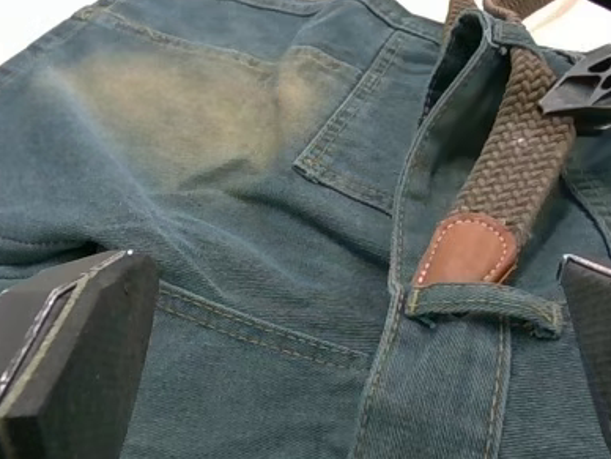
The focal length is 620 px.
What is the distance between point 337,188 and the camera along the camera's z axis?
28.9cm

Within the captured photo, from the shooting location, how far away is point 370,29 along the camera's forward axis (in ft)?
1.282

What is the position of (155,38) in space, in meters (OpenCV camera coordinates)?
(-0.094, -0.119, 0.397)

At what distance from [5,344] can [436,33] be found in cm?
36.0

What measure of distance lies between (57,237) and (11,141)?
0.294 feet

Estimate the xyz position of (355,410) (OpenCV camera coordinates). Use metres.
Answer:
(0.018, 0.064, 0.218)

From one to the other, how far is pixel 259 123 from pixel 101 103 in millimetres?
90

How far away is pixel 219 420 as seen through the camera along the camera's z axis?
21.8cm

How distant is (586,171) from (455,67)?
74mm

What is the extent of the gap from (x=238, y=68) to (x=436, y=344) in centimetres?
22.4

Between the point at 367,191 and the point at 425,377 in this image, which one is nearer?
the point at 425,377

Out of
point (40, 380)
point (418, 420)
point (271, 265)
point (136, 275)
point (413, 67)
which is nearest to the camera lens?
point (40, 380)

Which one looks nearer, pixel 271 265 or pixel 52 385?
pixel 52 385

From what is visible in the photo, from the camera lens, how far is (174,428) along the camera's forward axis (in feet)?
0.713

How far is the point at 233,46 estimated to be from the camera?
0.389 m

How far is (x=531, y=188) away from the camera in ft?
0.766

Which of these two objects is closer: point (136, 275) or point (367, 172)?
point (136, 275)

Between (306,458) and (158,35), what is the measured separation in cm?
29.2

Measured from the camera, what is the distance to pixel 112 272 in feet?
0.274

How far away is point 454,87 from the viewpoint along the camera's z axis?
0.264m

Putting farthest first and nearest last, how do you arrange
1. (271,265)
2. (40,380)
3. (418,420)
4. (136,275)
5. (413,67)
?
1. (413,67)
2. (271,265)
3. (418,420)
4. (136,275)
5. (40,380)

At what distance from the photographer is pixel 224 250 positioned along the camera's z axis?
265mm

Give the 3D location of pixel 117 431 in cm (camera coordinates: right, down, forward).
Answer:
(-2.5, 2.7, 8.3)
